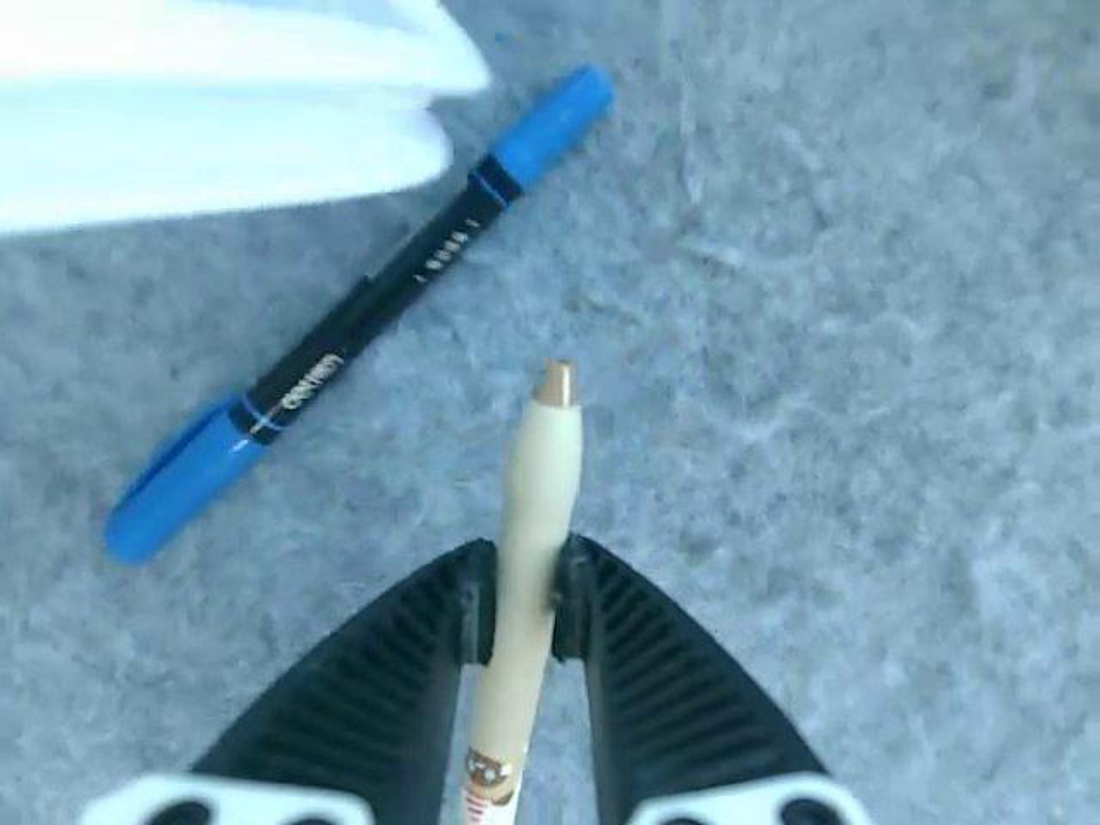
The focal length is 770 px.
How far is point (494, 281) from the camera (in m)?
0.160
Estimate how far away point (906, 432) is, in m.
0.165
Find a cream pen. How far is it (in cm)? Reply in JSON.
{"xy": [537, 483], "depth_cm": 11.8}
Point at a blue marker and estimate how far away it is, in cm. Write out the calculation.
Position in the image: (363, 310)
Endpoints: (108, 549), (607, 84)
Size in the image = sqrt((607 - 108)**2 + (549 - 84)**2) = 682 px
Actual size ~ 14.0 cm
Distance = focal length * actual size / size in the image = 770 * 14.0 / 682 = 15.8 cm
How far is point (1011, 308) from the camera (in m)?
0.159
